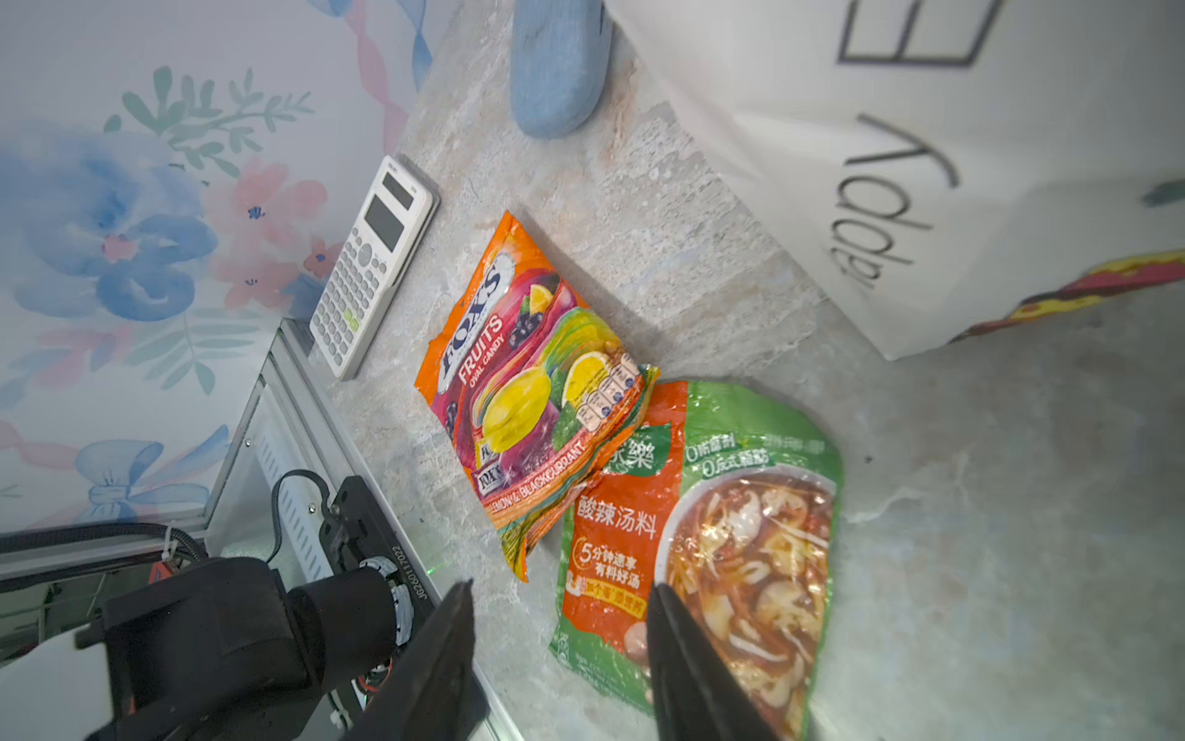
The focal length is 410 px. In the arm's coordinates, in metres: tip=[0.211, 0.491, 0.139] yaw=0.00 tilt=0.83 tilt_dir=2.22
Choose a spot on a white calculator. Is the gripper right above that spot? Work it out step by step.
White calculator: pixel (397, 212)
Where the gripper would land: (705, 528)
Offset right in the image: about -0.228 m
Offset up in the image: about 0.203 m
Image right, in the arm's axes = (cos(yaw), sin(yaw)) = (cos(0.00), sin(0.00)) = (1.000, 0.000)
Image up, in the arm's axes = (-sin(yaw), cos(yaw)) = (0.000, 1.000)
Move = offset right * image right + offset up * image up = -0.228 * (1.000, 0.000) + 0.203 * (0.000, 1.000) = (-0.228, 0.203) m
Target = tip + move = (0.211, 0.491) + (-0.228, 0.203) = (-0.017, 0.694) m
Length of the move = sqrt((-0.228)^2 + 0.203^2) = 0.305 m
Lined up (within 0.02 m)? 0.305 >= 0.02, so no
